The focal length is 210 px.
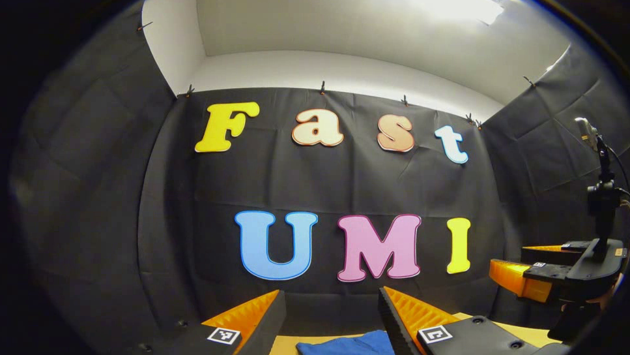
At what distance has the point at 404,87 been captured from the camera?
1419 mm

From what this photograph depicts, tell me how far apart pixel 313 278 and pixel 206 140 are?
84.4 centimetres

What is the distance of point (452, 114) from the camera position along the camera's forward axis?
3.395ft

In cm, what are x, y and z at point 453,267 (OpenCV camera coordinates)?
(64.4, 46.0, 72.5)

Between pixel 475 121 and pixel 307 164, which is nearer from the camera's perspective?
pixel 307 164

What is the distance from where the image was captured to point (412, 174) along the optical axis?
88.1 centimetres

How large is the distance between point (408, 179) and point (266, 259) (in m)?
0.722

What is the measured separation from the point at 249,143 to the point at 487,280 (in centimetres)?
146.7

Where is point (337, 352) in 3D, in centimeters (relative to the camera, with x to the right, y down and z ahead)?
(6.9, 71.9, 50.1)

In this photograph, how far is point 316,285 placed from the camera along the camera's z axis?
2.363 feet

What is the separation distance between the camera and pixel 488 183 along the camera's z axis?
0.877 metres

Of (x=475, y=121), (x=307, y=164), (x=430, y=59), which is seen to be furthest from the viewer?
(x=430, y=59)

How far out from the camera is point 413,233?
780mm

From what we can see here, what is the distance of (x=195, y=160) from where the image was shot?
850 mm

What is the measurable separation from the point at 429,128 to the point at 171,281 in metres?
1.533

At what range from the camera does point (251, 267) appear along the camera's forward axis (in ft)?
2.377

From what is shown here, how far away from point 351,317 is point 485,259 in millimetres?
777

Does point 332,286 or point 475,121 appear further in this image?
point 475,121

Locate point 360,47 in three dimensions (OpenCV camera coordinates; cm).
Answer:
(37.9, -137.3, 153.7)

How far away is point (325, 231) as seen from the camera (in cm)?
79.3

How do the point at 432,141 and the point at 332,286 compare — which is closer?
the point at 332,286

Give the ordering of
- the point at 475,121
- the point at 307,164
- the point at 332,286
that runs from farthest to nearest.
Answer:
the point at 475,121 → the point at 307,164 → the point at 332,286

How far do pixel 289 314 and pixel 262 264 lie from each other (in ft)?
0.879
